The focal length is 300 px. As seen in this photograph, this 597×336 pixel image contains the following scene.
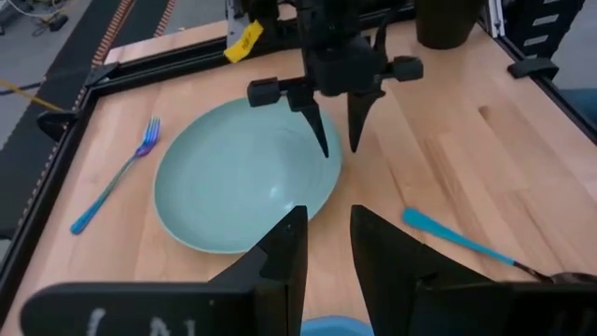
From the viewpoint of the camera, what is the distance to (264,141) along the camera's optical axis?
435mm

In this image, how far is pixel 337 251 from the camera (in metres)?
0.328

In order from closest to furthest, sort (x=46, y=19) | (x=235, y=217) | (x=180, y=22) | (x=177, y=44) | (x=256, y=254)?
(x=256, y=254), (x=235, y=217), (x=177, y=44), (x=180, y=22), (x=46, y=19)

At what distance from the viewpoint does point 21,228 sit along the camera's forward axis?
40.6cm

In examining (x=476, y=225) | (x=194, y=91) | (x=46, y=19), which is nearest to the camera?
(x=476, y=225)

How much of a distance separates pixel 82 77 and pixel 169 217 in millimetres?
2545

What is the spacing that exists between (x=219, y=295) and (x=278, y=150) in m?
0.389

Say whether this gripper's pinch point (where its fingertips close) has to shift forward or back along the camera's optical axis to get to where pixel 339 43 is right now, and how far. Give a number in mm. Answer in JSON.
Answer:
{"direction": "forward", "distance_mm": 160}

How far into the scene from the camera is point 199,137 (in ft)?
1.451

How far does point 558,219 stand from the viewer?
0.304m

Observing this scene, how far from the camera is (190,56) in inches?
23.60

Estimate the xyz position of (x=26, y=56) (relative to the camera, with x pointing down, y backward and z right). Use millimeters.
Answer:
(-1019, -2672, -2449)

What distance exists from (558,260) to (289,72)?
441 millimetres

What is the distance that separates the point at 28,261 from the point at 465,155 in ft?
1.889

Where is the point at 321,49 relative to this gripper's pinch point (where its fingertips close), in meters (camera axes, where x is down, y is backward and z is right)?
(-0.128, -0.162, 0.008)

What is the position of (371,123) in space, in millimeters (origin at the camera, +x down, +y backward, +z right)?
(-66, -424, 99)

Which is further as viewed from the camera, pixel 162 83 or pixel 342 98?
pixel 162 83

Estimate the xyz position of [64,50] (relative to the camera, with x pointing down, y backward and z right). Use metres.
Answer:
(-1.038, -2.591, -2.048)

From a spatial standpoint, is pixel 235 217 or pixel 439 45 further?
pixel 439 45

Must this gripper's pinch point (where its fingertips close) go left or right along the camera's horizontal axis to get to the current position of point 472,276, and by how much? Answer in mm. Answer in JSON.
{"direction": "right", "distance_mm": 24}

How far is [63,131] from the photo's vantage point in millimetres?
539

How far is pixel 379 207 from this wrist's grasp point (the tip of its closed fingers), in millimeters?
253

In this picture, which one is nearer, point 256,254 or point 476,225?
point 256,254

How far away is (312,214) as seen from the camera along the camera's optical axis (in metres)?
0.335

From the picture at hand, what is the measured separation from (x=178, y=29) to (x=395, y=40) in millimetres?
2406

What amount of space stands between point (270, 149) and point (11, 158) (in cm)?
224.2

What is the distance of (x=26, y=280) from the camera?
37.7cm
